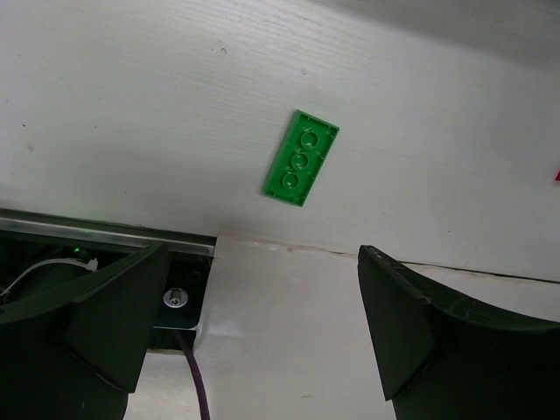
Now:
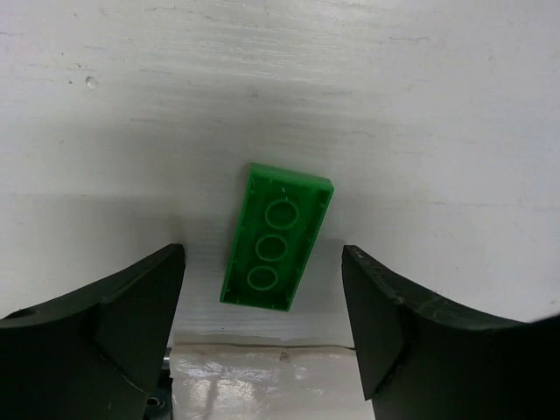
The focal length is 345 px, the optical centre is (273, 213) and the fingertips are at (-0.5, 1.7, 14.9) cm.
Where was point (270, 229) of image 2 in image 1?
[301, 148]
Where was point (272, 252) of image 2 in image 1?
[300, 164]
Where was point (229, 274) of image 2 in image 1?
[273, 174]
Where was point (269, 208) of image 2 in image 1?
[304, 135]
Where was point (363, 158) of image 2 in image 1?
[353, 118]
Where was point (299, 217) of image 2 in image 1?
[319, 143]
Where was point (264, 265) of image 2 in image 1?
[294, 172]
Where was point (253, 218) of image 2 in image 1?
[294, 139]
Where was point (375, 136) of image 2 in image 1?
[361, 107]
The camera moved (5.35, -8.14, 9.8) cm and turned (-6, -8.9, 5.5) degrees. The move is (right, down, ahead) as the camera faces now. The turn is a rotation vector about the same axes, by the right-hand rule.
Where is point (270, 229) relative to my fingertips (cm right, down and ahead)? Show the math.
Match in image 1: (301, 148)
Lens distortion: small
Corrected for the turn = (301, 148) rotated by (6, 8.9, -5.5) degrees = (349, 102)
Disparity in y = 102 - 229 = -127 px
Pixels from centre = 102 - 213 = -111 px
Depth = (focal length * move down - pixels from centre * move ahead) / disparity = (345 * (-8.14) - (-111) * 9.8) / (-127) = (-2808.3 - (-1087.8)) / (-127) = -1720.5 / (-127) = 13.5 cm
Right of the camera = (x - centre x) * depth / focal length = (270 - 273) * 13.5 / 345 = -0.1 cm
Down from the camera = (y - centre y) * depth / focal length = (229 - 213) * 13.5 / 345 = 0.6 cm
From the fingertips = (right, down, depth) - fingertips = (-0.1, 0.6, 13.5) - (-0.5, 1.7, 14.9) = (0.4, -1.1, -1.4) cm
Would closing now pinch that exact spot? maybe
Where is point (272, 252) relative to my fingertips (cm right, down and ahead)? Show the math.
Match in image 1: (300, 164)
Lens distortion: small
Corrected for the turn = (300, 164) rotated by (6, 8.9, -5.5) degrees = (349, 120)
Disparity in y = 120 - 252 = -132 px
Pixels from centre = 120 - 213 = -93 px
Depth = (focal length * move down - pixels from centre * move ahead) / disparity = (345 * (-8.14) - (-93) * 9.8) / (-132) = (-2808.3 - (-911.4)) / (-132) = -1896.9 / (-132) = 14.4 cm
Right of the camera = (x - centre x) * depth / focal length = (272 - 273) * 14.4 / 345 = 0.0 cm
Down from the camera = (y - centre y) * depth / focal length = (252 - 213) * 14.4 / 345 = 1.6 cm
From the fingertips = (right, down, depth) - fingertips = (0.0, 1.6, 14.4) - (-0.5, 1.7, 14.9) = (0.5, -0.1, -0.5) cm
Would closing now pinch that exact spot? yes
